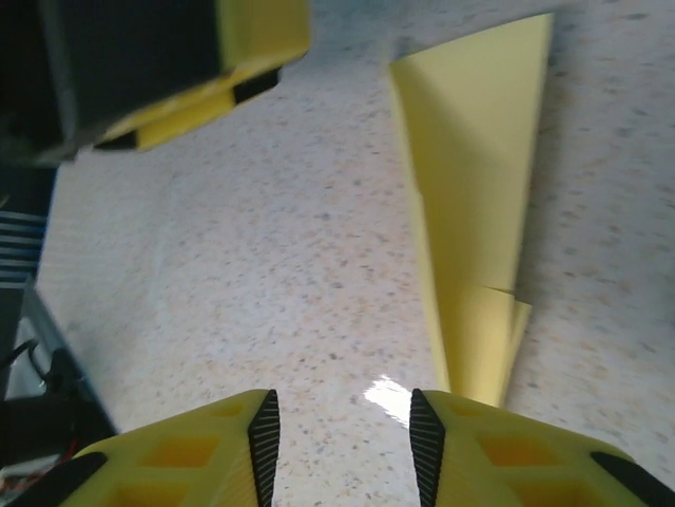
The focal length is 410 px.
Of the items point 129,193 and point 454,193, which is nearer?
point 454,193

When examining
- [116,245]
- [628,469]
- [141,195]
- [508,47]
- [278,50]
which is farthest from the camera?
[116,245]

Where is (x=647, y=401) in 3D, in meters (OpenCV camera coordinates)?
(0.097, 0.045, 0.128)

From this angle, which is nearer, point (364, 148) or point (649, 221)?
point (649, 221)

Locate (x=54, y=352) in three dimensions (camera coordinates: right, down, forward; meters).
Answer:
(-0.353, 0.117, 0.507)

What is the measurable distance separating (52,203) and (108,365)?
12.72 inches

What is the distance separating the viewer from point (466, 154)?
17.3cm

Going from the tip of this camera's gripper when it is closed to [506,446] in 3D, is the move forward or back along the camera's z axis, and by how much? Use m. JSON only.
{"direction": "back", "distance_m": 0.022}

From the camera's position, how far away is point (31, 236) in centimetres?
60.1

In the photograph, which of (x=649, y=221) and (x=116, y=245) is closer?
(x=649, y=221)

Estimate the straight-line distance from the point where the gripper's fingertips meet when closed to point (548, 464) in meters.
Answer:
0.044

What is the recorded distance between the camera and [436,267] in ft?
0.573

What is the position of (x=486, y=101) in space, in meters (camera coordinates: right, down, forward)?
(0.061, -0.065, 0.170)

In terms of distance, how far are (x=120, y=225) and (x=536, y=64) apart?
0.395 metres

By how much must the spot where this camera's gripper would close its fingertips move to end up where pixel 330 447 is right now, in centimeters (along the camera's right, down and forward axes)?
(-0.6, 6.3, 11.8)

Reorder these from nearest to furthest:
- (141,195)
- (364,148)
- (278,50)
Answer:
(278,50) < (364,148) < (141,195)

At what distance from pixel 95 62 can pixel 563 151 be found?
148 millimetres

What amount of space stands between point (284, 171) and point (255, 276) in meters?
0.068

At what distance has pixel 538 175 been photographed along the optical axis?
15.5 cm

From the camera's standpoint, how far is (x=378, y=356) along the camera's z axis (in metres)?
0.197

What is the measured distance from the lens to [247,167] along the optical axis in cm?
27.8

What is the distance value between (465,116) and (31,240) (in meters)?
0.665

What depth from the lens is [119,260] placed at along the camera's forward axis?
1.344 feet

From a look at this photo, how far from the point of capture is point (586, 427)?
13.8cm

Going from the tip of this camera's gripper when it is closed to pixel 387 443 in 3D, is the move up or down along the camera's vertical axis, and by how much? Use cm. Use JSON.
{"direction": "down", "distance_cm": 5.1}

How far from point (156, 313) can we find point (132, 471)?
1.032ft

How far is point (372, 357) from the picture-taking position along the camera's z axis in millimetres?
199
